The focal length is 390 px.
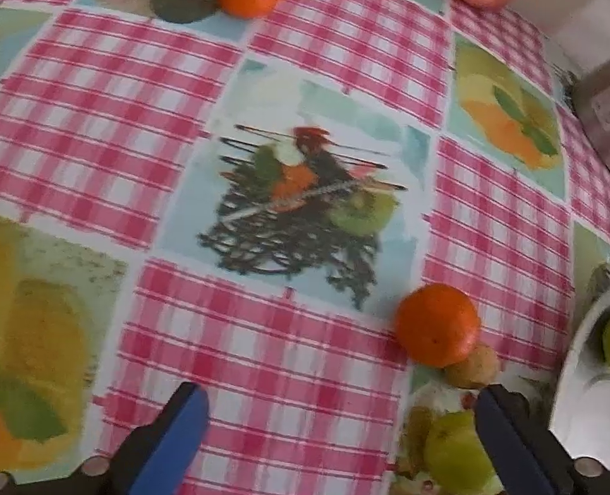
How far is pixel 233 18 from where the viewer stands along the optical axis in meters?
0.196

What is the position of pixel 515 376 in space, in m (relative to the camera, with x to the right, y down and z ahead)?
(0.115, 0.070, 0.181)

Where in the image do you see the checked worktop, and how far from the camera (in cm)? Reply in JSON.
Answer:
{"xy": [98, 107], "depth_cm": 15.9}

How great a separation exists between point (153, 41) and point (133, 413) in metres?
0.181

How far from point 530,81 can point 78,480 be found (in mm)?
373

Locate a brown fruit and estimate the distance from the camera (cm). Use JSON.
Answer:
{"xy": [472, 366], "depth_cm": 15.4}

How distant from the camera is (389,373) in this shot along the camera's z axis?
16.2 cm

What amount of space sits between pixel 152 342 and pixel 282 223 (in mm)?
74

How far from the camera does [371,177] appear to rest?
0.189 metres

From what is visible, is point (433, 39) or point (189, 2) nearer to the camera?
point (189, 2)

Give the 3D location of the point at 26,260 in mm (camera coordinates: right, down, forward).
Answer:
(-116, 3, 131)

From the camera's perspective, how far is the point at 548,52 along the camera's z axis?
12.37 inches

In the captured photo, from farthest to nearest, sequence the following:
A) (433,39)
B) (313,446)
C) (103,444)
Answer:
(433,39) > (313,446) > (103,444)

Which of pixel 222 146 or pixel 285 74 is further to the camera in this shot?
pixel 285 74

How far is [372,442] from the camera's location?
15.0 centimetres

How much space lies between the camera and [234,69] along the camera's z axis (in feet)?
0.611

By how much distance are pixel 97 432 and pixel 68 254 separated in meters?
0.071

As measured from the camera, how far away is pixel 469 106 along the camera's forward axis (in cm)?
22.9

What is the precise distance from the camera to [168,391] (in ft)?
0.441
